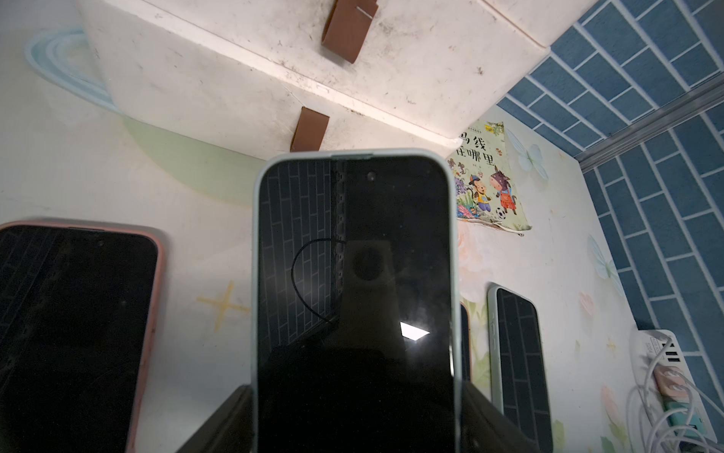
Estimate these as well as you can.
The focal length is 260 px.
depth of point x=216, y=345
In centimeters, please.
=> 15 centimetres
Work out how far point x=148, y=379 is from point x=488, y=271. In centimeters, please.
=> 33 centimetres
I'd like the distance from the camera to point x=488, y=271. In centimeters, please.
=> 31 centimetres
